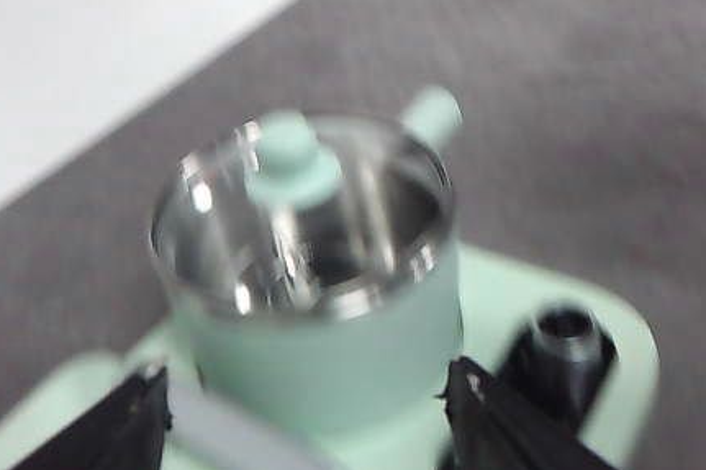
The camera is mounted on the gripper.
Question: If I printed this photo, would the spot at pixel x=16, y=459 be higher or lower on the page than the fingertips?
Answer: Lower.

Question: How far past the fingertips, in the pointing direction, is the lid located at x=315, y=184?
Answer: 0.239 meters.

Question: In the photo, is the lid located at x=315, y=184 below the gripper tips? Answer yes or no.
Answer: No.

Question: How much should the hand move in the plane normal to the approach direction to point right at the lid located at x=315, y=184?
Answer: Right: 0.003 meters / down: 0.047 meters.

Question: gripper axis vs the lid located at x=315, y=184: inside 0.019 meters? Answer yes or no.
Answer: No.

